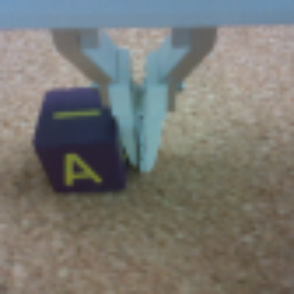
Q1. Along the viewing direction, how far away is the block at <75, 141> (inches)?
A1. 6

